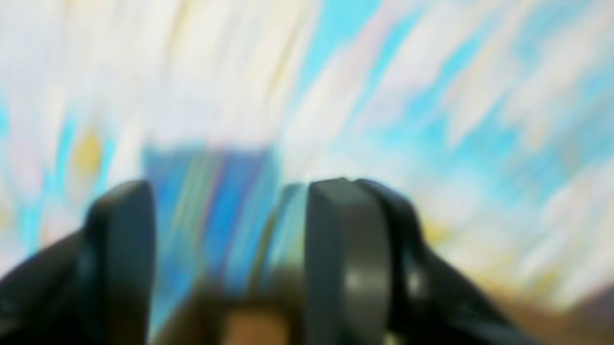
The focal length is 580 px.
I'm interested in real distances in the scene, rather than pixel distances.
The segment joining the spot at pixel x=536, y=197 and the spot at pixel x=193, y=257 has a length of 8.8 centimetres.
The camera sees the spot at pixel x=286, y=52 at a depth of 14.8 centimetres.
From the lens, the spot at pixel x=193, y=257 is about 14.6 centimetres away.
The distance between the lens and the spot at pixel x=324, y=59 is 14.8 centimetres.
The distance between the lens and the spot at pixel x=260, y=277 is 14.5 centimetres.
